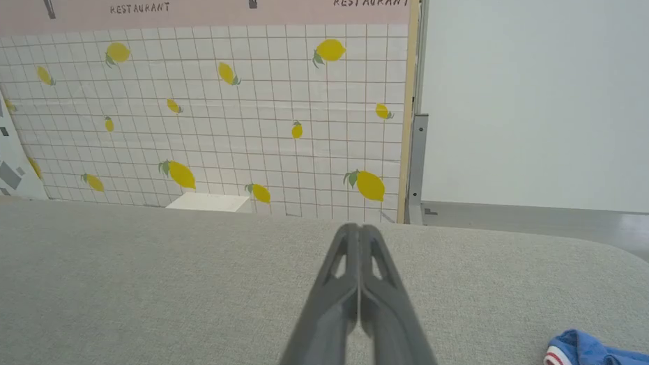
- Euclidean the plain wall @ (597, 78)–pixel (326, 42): 29.5 inches
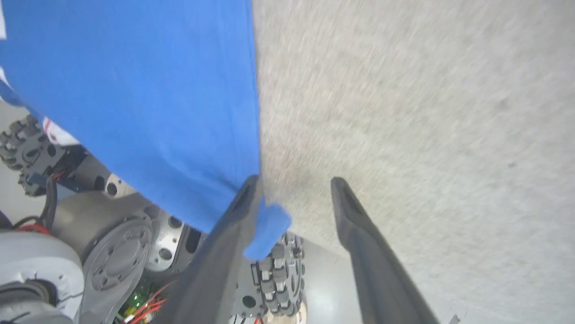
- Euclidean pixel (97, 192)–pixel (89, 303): 6.1 inches
